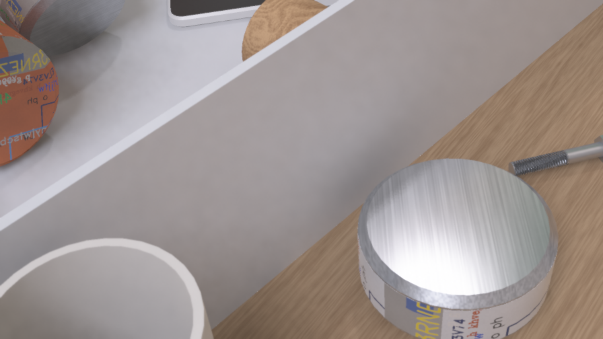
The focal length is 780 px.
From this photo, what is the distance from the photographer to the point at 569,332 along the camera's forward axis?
334mm

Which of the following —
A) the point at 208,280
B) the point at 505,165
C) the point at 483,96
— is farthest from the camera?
the point at 483,96

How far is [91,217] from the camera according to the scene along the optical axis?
262 mm

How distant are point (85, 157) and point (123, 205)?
0.562ft

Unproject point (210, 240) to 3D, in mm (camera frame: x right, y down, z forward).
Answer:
(-37, 29, 317)

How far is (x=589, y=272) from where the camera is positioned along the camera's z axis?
35.5 centimetres

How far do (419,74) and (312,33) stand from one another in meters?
0.091

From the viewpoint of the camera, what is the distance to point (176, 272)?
22.9 cm

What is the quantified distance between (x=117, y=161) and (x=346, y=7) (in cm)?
11.1

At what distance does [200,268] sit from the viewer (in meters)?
0.320

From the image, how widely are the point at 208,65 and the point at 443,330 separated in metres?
0.236

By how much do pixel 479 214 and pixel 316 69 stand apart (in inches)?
3.76

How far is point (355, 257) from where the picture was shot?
1.218 feet

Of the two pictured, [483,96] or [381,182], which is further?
[483,96]

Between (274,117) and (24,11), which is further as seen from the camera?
(24,11)

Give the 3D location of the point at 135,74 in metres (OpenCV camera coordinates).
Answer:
(-0.102, -0.058, 0.480)

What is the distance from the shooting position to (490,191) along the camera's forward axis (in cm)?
34.7

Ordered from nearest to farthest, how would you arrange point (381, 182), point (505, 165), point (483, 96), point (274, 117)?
point (274, 117), point (381, 182), point (505, 165), point (483, 96)

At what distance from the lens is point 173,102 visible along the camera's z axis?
1.505 feet

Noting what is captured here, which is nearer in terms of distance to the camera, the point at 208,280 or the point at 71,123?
the point at 208,280

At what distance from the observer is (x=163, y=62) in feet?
1.598

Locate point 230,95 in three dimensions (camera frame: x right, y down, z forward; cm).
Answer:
(-2.6, -2.7, 28.4)

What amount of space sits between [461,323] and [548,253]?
4.6cm
